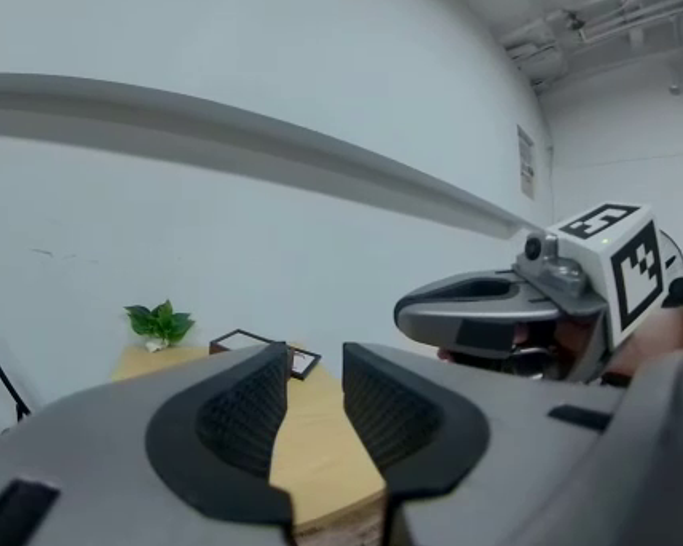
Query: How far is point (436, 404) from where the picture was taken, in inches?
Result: 2.7
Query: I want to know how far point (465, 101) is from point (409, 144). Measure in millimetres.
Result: 695
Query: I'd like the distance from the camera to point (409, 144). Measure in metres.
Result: 0.911
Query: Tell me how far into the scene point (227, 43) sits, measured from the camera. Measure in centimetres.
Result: 47.5
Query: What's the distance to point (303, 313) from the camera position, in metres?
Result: 0.949
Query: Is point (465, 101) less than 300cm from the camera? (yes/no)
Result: Yes
